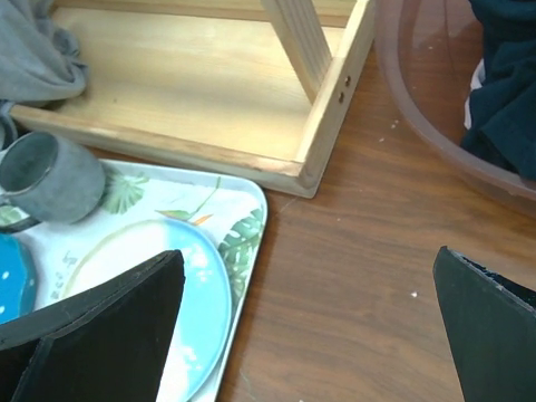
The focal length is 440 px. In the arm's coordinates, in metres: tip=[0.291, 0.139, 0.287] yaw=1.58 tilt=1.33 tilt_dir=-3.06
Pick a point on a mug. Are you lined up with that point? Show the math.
Mug: at (49, 176)
Where the gripper would land, going straight down: (398, 353)
Gap right in the picture ≈ -0.336 m
Gap up in the picture ≈ 0.174 m
Picture right, in the arm's axes = (cos(yaw), sin(yaw)) = (cos(1.58), sin(1.58)) = (-0.009, 1.000)
Picture up, in the arm's axes = (-sin(yaw), cos(yaw)) = (-1.000, -0.009)
Move = gap right × picture right + gap up × picture up = -0.336 × (-0.009, 1.000) + 0.174 × (-1.000, -0.009) = (-0.171, -0.338) m
Goal = tip + move = (0.291, 0.139) + (-0.171, -0.338) = (0.120, -0.199) m
Distance to move = √((-0.171)² + (-0.338)²) = 0.379 m
Lined up (within 0.02 m)? 0.379 ≥ 0.02, so no
